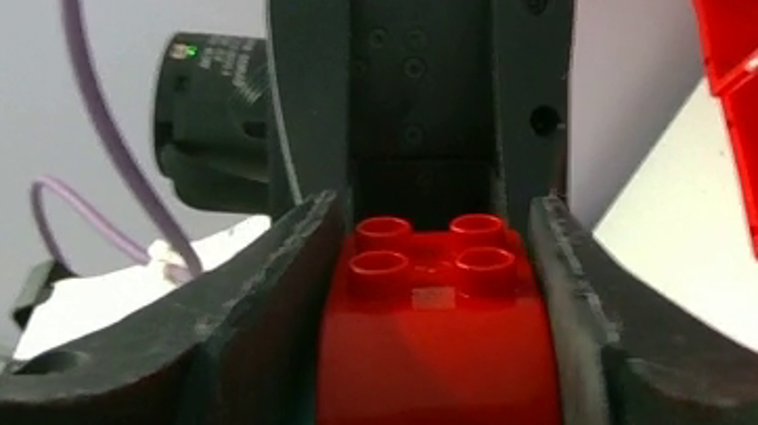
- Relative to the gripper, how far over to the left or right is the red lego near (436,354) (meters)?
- Right by 0.002 m.
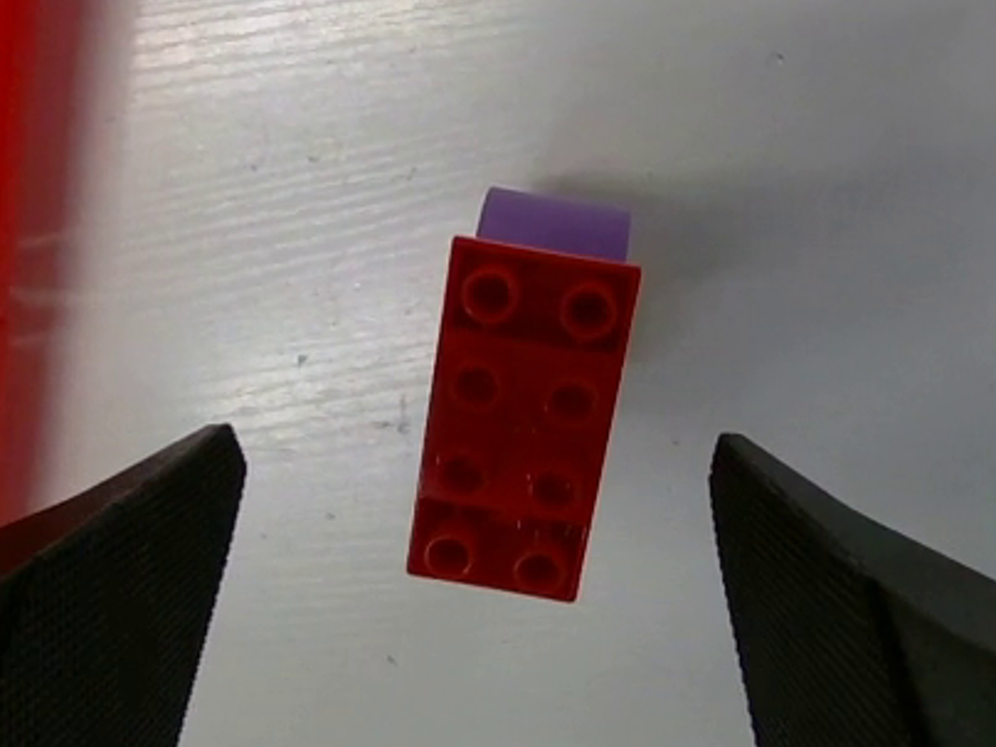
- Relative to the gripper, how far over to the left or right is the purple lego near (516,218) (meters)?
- Right by 0.007 m.
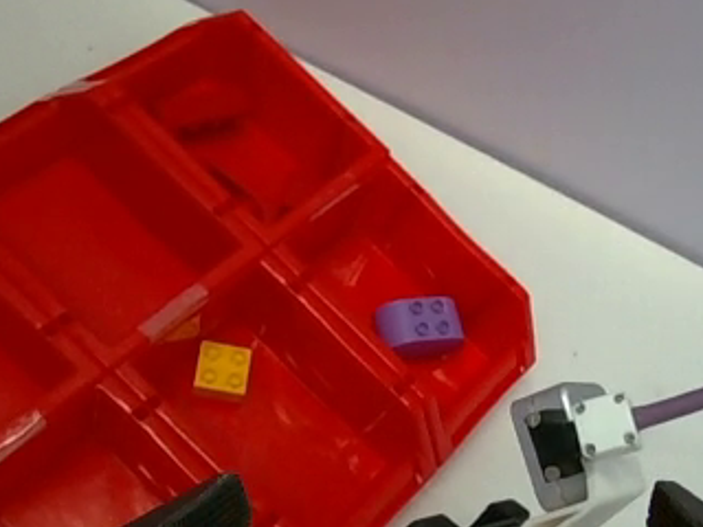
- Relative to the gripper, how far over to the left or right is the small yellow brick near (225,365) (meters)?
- Left by 0.157 m.
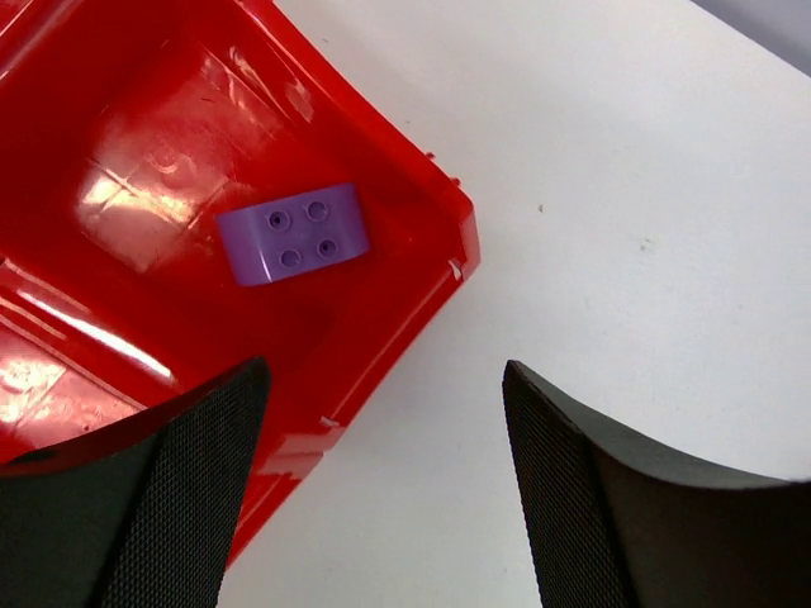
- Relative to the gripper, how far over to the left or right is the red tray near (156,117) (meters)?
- Left by 0.103 m.
